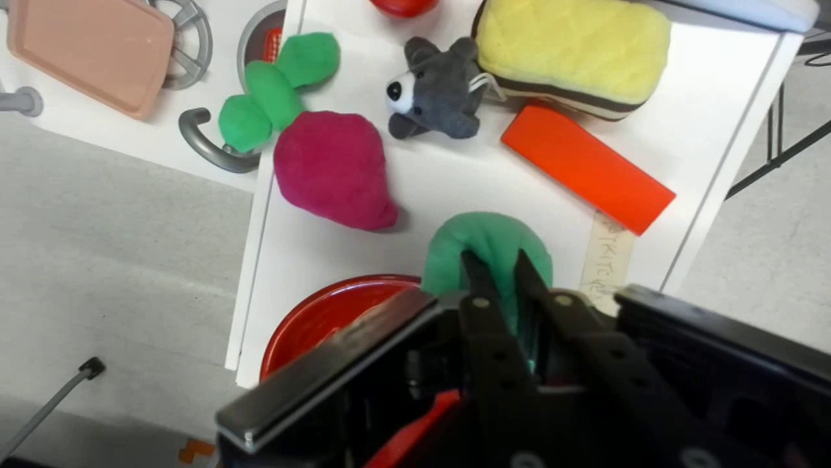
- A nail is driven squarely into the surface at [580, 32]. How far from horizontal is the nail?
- 79 deg
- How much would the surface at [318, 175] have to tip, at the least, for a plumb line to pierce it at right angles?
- 2 deg
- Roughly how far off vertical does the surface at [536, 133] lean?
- 89 deg
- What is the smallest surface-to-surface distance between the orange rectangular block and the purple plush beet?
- 6.2 centimeters
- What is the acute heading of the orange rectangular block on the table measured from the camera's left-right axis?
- 34 deg
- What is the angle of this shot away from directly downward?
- 18 deg
